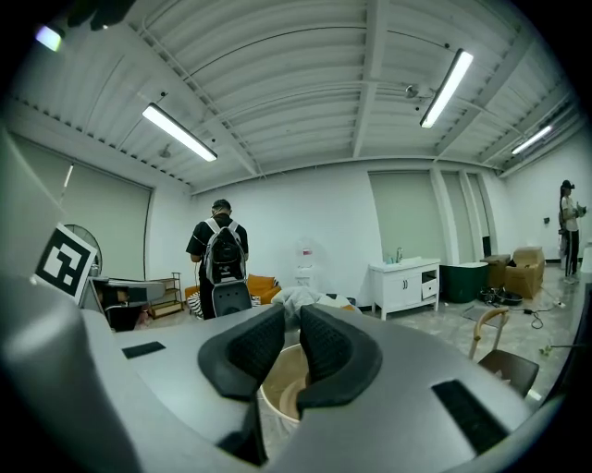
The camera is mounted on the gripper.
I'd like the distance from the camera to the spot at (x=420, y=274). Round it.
Depth: 150 centimetres.
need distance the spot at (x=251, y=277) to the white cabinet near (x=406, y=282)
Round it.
The distance is about 247 centimetres.
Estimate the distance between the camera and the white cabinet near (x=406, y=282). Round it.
I'd say 154 centimetres.
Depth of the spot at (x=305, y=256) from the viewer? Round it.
I'd say 207 centimetres.
